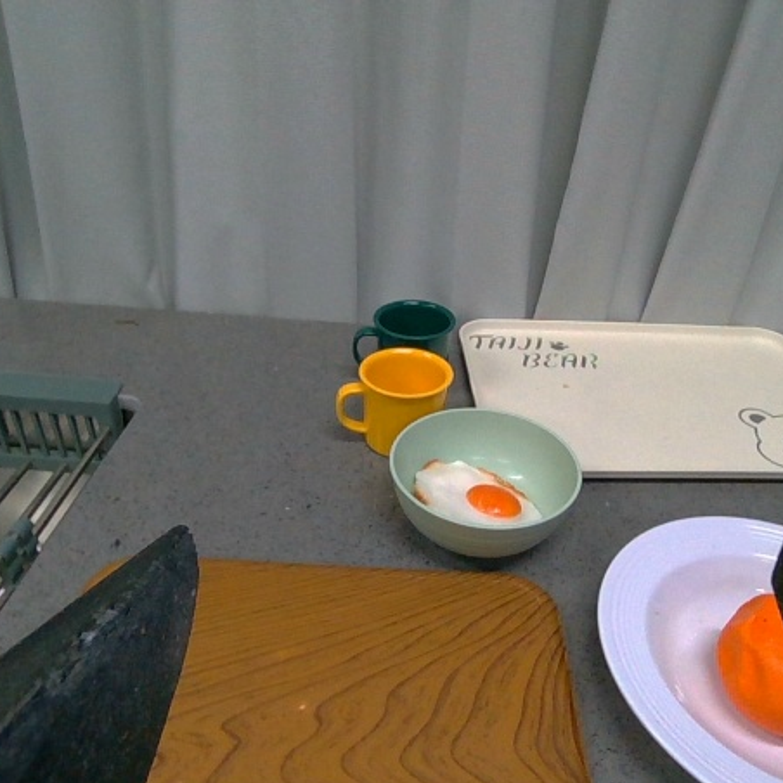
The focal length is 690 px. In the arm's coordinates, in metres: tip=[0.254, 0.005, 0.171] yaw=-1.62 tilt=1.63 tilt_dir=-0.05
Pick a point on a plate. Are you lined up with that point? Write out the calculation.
Plate: at (643, 607)
Going straight down, the gripper lands: below the image
Offset right in the image ≈ 0.134 m
Offset up in the image ≈ 0.241 m
Image right, in the arm's axes = (cos(yaw), sin(yaw)) = (cos(-1.62), sin(-1.62)) = (-0.049, -0.999)
Image up, in the arm's axes = (-sin(yaw), cos(yaw)) = (0.999, -0.049)
Move = offset right · image right + offset up · image up = 0.134 · (-0.049, -0.999) + 0.241 · (0.999, -0.049) = (0.234, -0.146) m
Goal = tip + move = (0.254, 0.005) + (0.234, -0.146) = (0.488, -0.141) m
Length of the move = √(0.234² + (-0.146)²) = 0.276 m
Lined up (within 0.02 m)? 0.276 ≥ 0.02, so no
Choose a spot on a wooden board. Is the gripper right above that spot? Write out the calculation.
Wooden board: at (368, 695)
Going straight down, the gripper lands: below the image
Offset right in the image ≈ -0.029 m
Offset up in the image ≈ 0.186 m
Image right, in the arm's axes = (cos(yaw), sin(yaw)) = (cos(-1.62), sin(-1.62)) = (-0.049, -0.999)
Image up, in the arm's axes = (-sin(yaw), cos(yaw)) = (0.999, -0.049)
Move = offset right · image right + offset up · image up = -0.029 · (-0.049, -0.999) + 0.186 · (0.999, -0.049) = (0.187, 0.020) m
Goal = tip + move = (0.254, 0.005) + (0.187, 0.020) = (0.441, 0.025) m
Length of the move = √(0.187² + 0.020²) = 0.188 m
Lined up (within 0.02 m)? 0.188 ≥ 0.02, so no
